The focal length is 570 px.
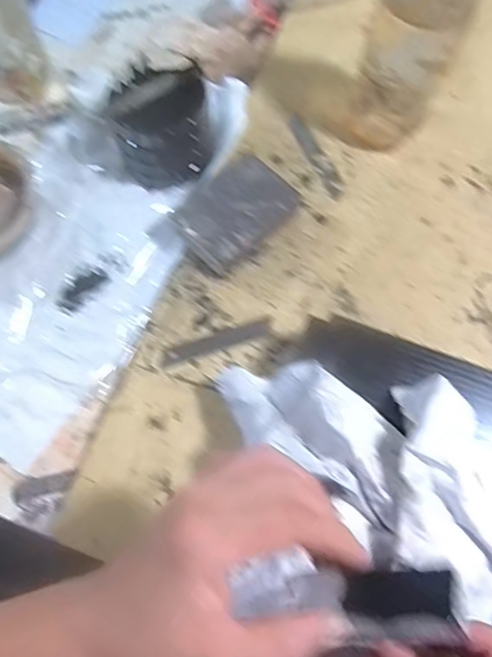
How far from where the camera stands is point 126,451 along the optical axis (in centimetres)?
44.6

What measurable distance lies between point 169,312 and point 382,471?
9.14 inches

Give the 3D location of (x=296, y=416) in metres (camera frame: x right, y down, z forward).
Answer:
(0.034, 0.060, 0.386)

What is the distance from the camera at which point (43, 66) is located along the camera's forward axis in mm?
592

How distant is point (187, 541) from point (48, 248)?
378 millimetres

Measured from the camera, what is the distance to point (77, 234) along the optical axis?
1.739 ft

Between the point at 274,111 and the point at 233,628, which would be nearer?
the point at 233,628

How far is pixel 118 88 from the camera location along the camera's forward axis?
507 mm

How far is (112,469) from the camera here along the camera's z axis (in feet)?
1.451

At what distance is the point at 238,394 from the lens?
420mm

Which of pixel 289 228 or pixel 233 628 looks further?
pixel 289 228

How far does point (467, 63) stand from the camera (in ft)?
1.918

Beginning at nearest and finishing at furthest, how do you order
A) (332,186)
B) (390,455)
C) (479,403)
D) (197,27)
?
(390,455) < (479,403) < (332,186) < (197,27)

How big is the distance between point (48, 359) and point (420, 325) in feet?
1.060

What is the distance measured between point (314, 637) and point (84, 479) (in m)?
0.262

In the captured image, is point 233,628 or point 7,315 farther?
point 7,315

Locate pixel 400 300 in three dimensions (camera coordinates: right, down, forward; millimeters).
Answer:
(134, -24, 501)

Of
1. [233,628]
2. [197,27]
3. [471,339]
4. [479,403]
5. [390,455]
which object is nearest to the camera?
[233,628]

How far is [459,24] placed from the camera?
1.469ft

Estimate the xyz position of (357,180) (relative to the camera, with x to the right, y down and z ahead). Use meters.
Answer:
(0.105, -0.140, 0.546)

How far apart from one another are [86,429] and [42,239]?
0.616 ft

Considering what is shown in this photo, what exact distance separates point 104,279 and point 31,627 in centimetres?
32.9

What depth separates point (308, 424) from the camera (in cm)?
37.6
